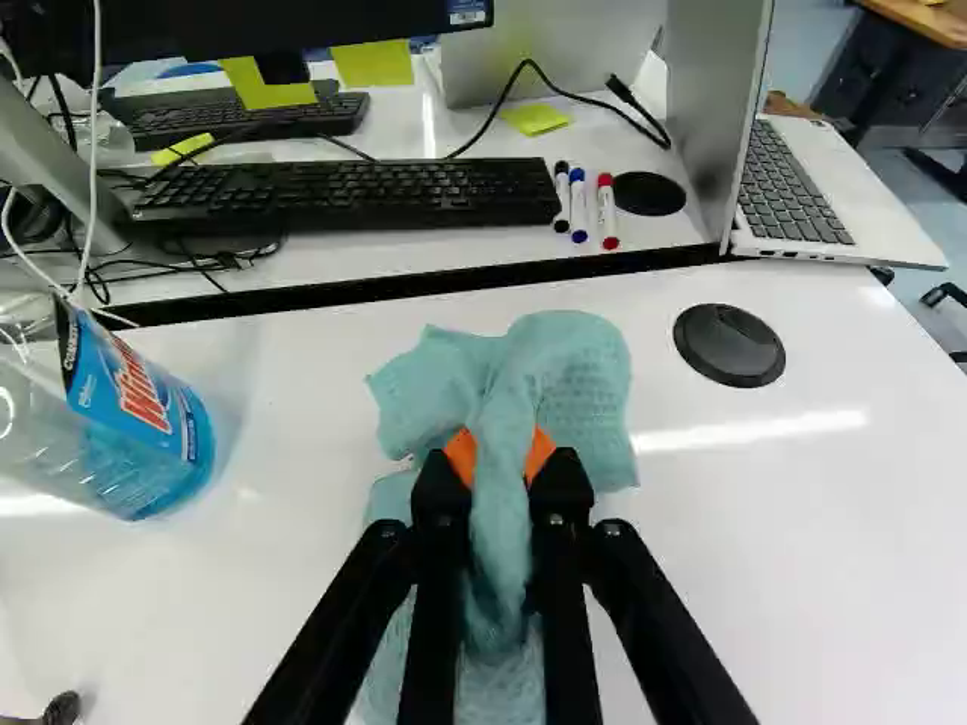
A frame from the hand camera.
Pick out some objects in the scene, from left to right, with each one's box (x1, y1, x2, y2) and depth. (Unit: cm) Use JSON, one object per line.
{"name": "black keyboard", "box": [103, 89, 370, 151], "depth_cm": 48.9}
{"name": "black keyboard", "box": [131, 159, 561, 233], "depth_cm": 37.7}
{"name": "yellow sticky note", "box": [151, 133, 215, 166], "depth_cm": 43.9}
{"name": "yellow sticky note", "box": [219, 56, 317, 110], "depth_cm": 34.3}
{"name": "yellow sticky note", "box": [331, 39, 414, 88], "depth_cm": 36.9}
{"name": "silver laptop", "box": [426, 0, 665, 107], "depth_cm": 49.3}
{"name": "yellow sticky note", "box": [500, 103, 571, 136], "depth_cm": 51.3}
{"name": "whiteboard marker", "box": [553, 160, 570, 233], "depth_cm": 37.3}
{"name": "whiteboard marker", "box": [570, 168, 588, 243], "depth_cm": 39.7}
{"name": "whiteboard marker", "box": [597, 174, 619, 251], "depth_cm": 39.3}
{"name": "silver laptop", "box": [663, 0, 947, 269], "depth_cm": 40.5}
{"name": "black keyboard", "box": [737, 119, 855, 245], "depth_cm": 39.3}

